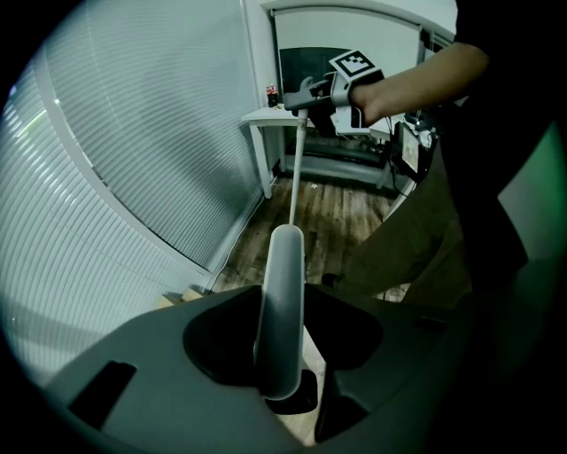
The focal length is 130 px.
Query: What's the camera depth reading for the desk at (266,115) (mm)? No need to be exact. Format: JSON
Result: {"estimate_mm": 661}
